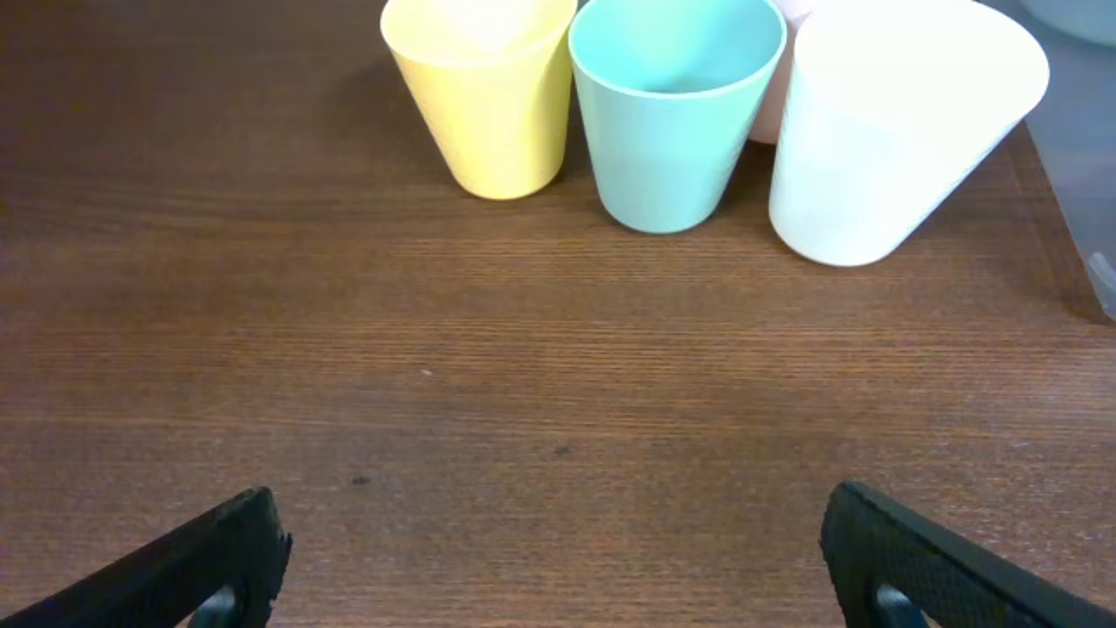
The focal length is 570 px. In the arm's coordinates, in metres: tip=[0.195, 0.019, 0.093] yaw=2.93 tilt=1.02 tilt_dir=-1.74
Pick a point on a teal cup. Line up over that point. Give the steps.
Teal cup: at (675, 58)
Going straight down, the gripper lands at: (582, 593)
Offset right in the picture ≈ 0.045 m
Offset up in the picture ≈ 0.204 m
Picture right, in the arm's axes = (cos(yaw), sin(yaw)) = (cos(2.93), sin(2.93)) = (-0.978, 0.210)
Picture up, in the arm's axes = (-sin(yaw), cos(yaw)) = (-0.210, -0.978)
Move = offset right · picture right + offset up · picture up = 0.045 · (-0.978, 0.210) + 0.204 · (-0.210, -0.978) = (-0.087, -0.190) m
Target = tip + move = (0.195, 0.019) + (-0.087, -0.190) = (0.108, -0.171) m
Length of the move = √((-0.087)² + (-0.190)²) = 0.209 m
Lined up before the move (within 0.02 m)? 0.209 ≥ 0.02, so no
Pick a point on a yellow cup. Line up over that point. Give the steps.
Yellow cup: at (490, 102)
Going straight down, the gripper lands at: (582, 593)
Offset right in the picture ≈ -0.032 m
Offset up in the picture ≈ 0.166 m
Picture right, in the arm's axes = (cos(yaw), sin(yaw)) = (cos(2.93), sin(2.93)) = (-0.978, 0.210)
Picture up, in the arm's axes = (-sin(yaw), cos(yaw)) = (-0.210, -0.978)
Move = offset right · picture right + offset up · picture up = -0.032 · (-0.978, 0.210) + 0.166 · (-0.210, -0.978) = (-0.004, -0.169) m
Target = tip + move = (0.195, 0.019) + (-0.004, -0.169) = (0.191, -0.150) m
Length of the move = √((-0.004)² + (-0.169)²) = 0.169 m
Lined up before the move (within 0.02 m)? 0.169 ≥ 0.02, so no
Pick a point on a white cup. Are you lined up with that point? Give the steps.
White cup: at (919, 75)
Going straight down, the gripper lands at: (582, 593)
Offset right in the picture ≈ 0.123 m
Offset up in the picture ≈ 0.153 m
Picture right, in the arm's axes = (cos(yaw), sin(yaw)) = (cos(2.93), sin(2.93)) = (-0.978, 0.210)
Picture up, in the arm's axes = (-sin(yaw), cos(yaw)) = (-0.210, -0.978)
Move = offset right · picture right + offset up · picture up = 0.123 · (-0.978, 0.210) + 0.153 · (-0.210, -0.978) = (-0.152, -0.124) m
Target = tip + move = (0.195, 0.019) + (-0.152, -0.124) = (0.043, -0.105) m
Length of the move = √((-0.152)² + (-0.124)²) = 0.196 m
Lined up (within 0.02 m)? 0.196 ≥ 0.02, so no
